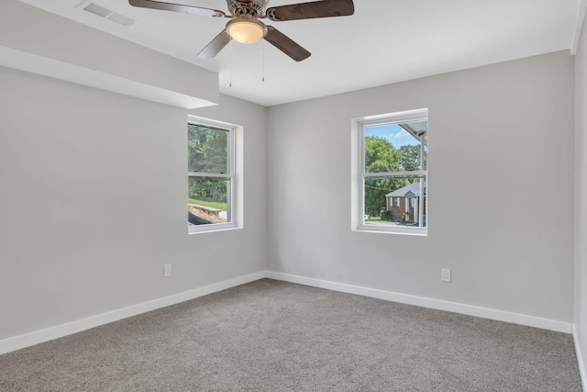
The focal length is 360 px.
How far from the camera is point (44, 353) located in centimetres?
261

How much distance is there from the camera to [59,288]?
115 inches

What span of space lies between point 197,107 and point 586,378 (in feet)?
12.7

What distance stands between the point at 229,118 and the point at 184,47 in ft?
4.80

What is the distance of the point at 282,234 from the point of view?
486cm

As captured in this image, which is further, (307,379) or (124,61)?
(124,61)

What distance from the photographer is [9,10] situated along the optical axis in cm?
227

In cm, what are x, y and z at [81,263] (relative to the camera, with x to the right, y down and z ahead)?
(-180, 58, 306)

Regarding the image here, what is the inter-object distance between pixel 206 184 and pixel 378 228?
2104 mm

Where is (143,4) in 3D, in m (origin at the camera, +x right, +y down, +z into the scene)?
(-0.75, -0.96, 1.80)

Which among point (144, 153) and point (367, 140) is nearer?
point (144, 153)

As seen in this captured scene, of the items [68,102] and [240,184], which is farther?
[240,184]

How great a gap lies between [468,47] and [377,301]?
2582mm

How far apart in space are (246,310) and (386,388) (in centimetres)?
174

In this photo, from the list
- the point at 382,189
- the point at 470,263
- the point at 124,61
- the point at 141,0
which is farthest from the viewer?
the point at 382,189

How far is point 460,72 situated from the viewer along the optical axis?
3.46m

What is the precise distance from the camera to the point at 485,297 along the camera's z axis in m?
3.35

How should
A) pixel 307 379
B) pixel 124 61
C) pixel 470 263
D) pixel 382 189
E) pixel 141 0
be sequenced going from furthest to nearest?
pixel 382 189 > pixel 470 263 > pixel 124 61 > pixel 307 379 > pixel 141 0

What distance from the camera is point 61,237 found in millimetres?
2938

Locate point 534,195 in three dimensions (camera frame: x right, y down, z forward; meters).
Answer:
(2.08, -0.01, 3.11)

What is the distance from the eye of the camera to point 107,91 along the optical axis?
3219 millimetres

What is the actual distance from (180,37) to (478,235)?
3122mm

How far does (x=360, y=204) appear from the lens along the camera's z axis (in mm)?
4359
